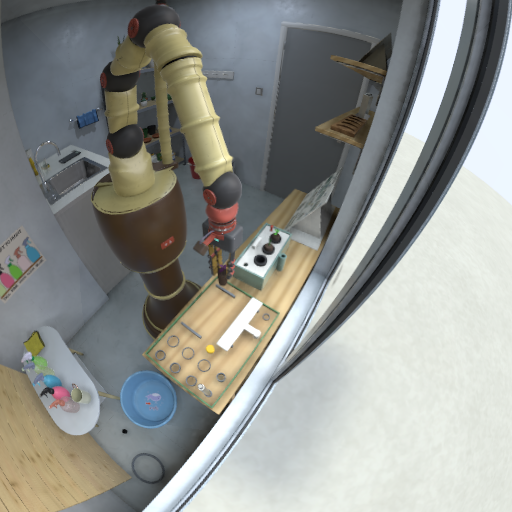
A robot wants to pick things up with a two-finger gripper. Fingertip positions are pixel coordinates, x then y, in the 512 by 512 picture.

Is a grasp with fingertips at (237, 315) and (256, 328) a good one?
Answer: Yes

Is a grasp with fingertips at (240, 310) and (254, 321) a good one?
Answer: Yes

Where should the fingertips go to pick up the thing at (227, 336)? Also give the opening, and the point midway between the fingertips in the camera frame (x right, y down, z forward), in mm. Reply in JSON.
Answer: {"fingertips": [[233, 313], [256, 323]], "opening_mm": 88, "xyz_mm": [-39, 222, 773]}

